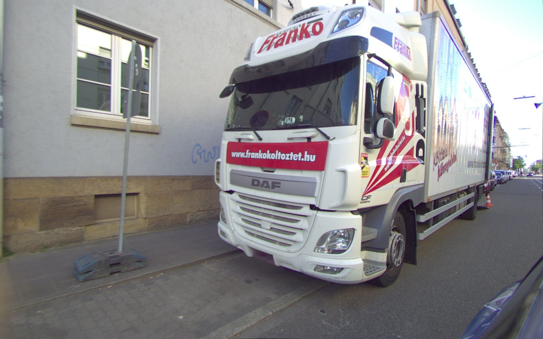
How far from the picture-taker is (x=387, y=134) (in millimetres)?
3061

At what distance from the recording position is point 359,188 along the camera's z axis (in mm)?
2882

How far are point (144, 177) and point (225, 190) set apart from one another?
233 centimetres

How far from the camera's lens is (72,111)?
4751 millimetres

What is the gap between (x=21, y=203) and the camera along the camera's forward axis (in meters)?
4.24

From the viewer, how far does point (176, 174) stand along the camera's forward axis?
6.09 m

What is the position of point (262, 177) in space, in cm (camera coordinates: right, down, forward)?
(-7, 14, 361)

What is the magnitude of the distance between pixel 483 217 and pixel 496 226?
64.2 inches

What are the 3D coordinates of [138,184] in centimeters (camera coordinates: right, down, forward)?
(-254, 34, 554)

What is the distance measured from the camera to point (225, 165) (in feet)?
13.6

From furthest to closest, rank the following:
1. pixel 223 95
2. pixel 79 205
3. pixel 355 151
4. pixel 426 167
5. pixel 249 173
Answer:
pixel 79 205 > pixel 426 167 > pixel 223 95 > pixel 249 173 > pixel 355 151

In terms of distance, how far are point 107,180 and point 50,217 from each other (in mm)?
996

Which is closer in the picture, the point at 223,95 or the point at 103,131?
the point at 223,95

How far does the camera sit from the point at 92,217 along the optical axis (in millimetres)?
4920

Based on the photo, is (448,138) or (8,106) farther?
(448,138)

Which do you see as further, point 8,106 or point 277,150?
point 8,106

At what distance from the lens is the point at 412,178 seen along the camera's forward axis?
3.79m

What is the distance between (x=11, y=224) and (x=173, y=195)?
2.61 meters

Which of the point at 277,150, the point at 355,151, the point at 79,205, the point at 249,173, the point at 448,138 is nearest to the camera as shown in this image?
the point at 355,151

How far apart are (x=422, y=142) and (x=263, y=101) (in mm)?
2520

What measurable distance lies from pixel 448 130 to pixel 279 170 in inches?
146

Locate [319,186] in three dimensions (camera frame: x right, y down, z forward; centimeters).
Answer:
(56, 21, 304)

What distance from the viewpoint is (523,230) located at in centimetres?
717
